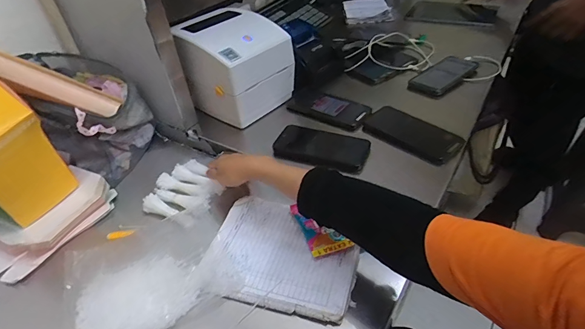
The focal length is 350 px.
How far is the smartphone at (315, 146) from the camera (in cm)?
63.6
